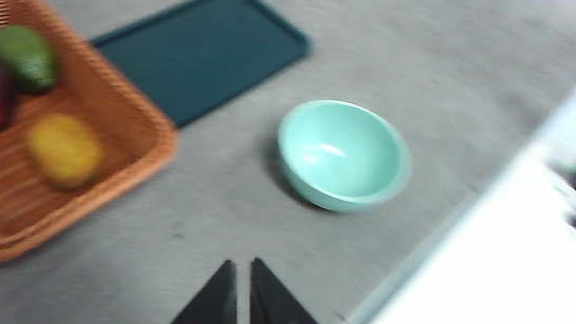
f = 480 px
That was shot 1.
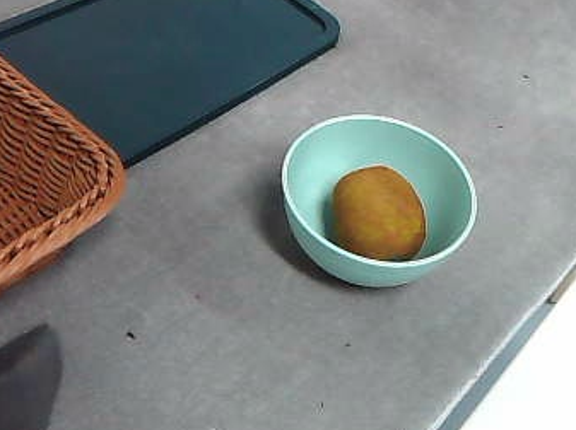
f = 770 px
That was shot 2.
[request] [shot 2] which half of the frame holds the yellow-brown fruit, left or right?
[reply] right
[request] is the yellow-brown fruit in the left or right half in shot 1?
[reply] left
